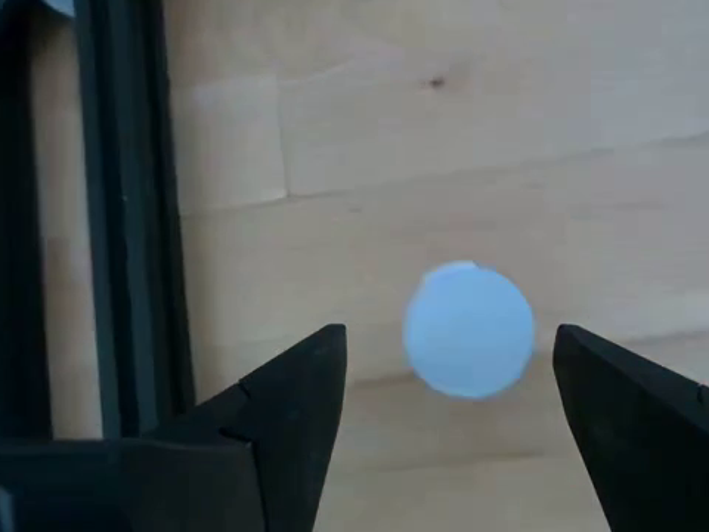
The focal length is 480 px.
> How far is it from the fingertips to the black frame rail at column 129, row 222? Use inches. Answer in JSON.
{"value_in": 5.1}
